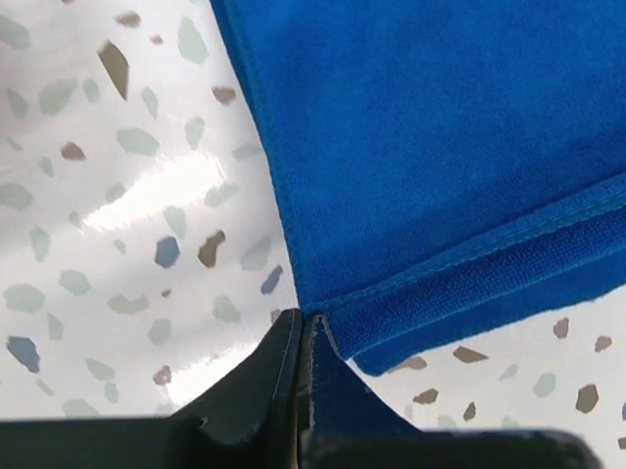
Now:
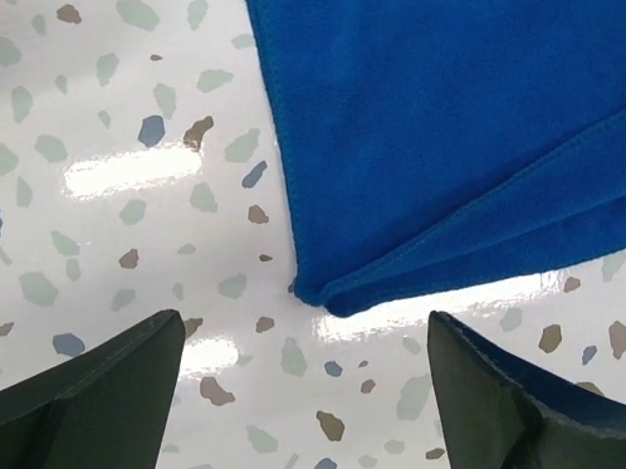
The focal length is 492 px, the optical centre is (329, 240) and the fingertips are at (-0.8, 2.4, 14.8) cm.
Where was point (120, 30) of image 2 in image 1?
[123, 160]
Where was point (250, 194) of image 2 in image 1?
[270, 299]
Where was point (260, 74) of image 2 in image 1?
[266, 178]
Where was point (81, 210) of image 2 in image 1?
[110, 336]
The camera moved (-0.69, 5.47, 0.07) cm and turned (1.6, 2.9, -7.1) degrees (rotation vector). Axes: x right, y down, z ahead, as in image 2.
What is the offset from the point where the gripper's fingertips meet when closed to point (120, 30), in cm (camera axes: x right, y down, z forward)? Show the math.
Same point in image 1: (123, 160)
Lens distortion: small
Corrected for the turn = (123, 160) rotated by (-1.6, -2.9, 7.1) degrees = (105, 146)
Parallax in y = 146 − 30 = 116 px
Pixels from centre = 146 − 240 = -94 px
Depth = (focal length × move down − pixels from centre × move ahead) / parallax = (492 × 5.47 − (-94) × 0.07) / 116 = (2691.24 − (-6.58)) / 116 = 2697.82 / 116 = 23.3 cm
Right of the camera ≈ -10.1 cm
Down from the camera ≈ -10.1 cm
From the fingertips = (right, down, depth) − fingertips = (-10.1, -10.1, 23.3) − (-0.8, 2.4, 14.8) = (-9.3, -12.5, 8.5) cm
Would closing now pinch that exact spot? no
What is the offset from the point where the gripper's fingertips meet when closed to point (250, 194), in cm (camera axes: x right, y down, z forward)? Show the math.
Same point in image 1: (270, 299)
Lens distortion: small
Corrected for the turn = (270, 299) rotated by (-1.6, -2.9, 7.1) degrees = (237, 304)
Parallax in y = 304 − 194 = 110 px
Pixels from centre = 304 − 240 = 64 px
Depth = (focal length × move down − pixels from centre × move ahead) / parallax = (492 × 5.47 − 64 × 0.07) / 110 = (2691.24 − 4.48) / 110 = 2686.76 / 110 = 24.4 cm
Right of the camera = (x − centre x) × depth / focal length = (250 − 329) × 24.4 / 492 = -3.9 cm
Down from the camera = (y − centre y) × depth / focal length = (194 − 240) × 24.4 / 492 = -2.3 cm
From the fingertips = (right, down, depth) − fingertips = (-3.9, -2.3, 24.4) − (-0.8, 2.4, 14.8) = (-3.1, -4.7, 9.6) cm
Would closing now pinch that exact spot? no
